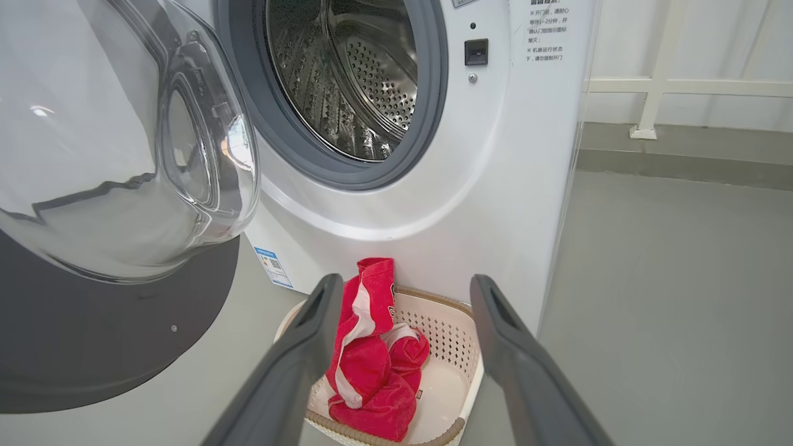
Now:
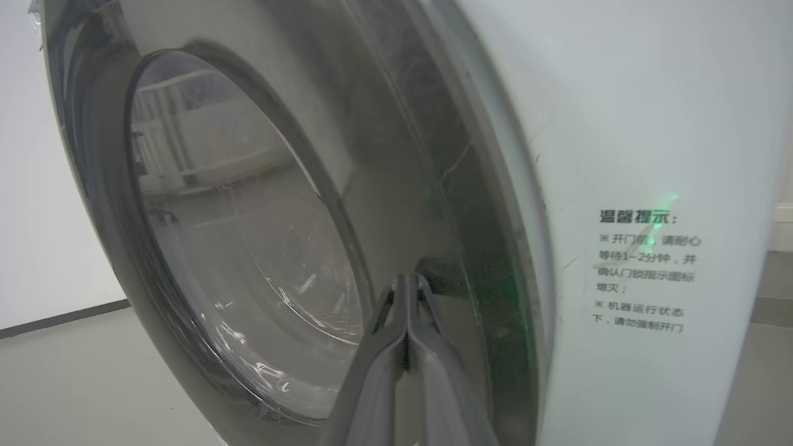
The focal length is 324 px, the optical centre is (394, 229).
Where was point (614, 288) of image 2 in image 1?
[535, 40]
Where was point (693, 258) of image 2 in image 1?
[566, 19]
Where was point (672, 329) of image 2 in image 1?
[557, 58]
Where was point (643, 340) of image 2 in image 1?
[546, 65]
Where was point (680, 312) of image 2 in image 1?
[561, 48]
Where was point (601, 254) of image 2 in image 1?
[530, 22]
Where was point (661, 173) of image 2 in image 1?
out of view
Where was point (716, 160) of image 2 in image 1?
out of view
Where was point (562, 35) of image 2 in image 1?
out of view
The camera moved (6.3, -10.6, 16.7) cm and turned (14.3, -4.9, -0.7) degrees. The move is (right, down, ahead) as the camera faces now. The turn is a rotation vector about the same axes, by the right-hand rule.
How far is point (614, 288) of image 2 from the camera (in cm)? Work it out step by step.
Same point in image 1: (535, 40)
Lens distortion: small
With the camera's turn undone = (535, 40) rotated by (-14.3, 4.9, 0.7) degrees = (554, 133)
Shift in y = 133 - 288 = -155 px
Pixels from centre = 133 - 229 = -96 px
Depth = (focal length * move down - pixels from centre * move ahead) / shift = (324 * (-10.6) - (-96) * 16.7) / (-155) = (-3434.4 - (-1603.2)) / (-155) = -1831.2 / (-155) = 11.8 cm
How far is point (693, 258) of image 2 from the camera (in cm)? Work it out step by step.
Same point in image 1: (566, 19)
Lens distortion: too large to triangulate
Estimated depth ~ 9.8 cm
